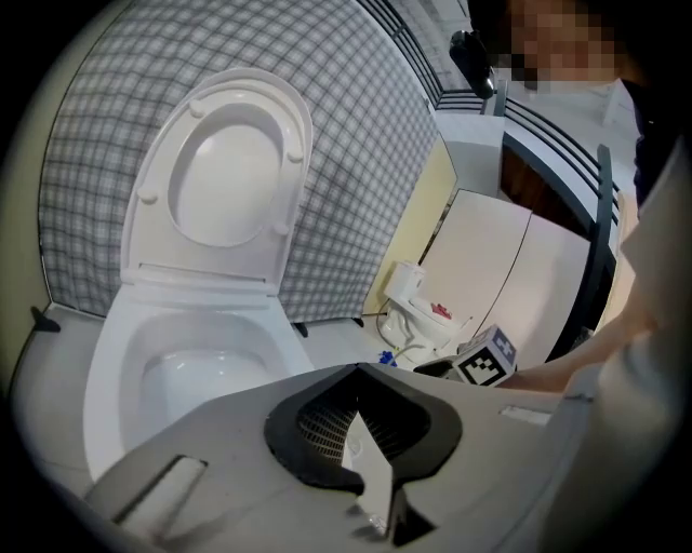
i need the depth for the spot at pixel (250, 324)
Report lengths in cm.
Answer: 31.6
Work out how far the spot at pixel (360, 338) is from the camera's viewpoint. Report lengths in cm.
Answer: 120.0
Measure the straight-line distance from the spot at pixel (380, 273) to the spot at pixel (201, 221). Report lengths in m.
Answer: 1.193
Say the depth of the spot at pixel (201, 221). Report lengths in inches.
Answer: 11.4
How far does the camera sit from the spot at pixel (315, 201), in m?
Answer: 0.689
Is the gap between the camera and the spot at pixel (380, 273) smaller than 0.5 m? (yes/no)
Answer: No.
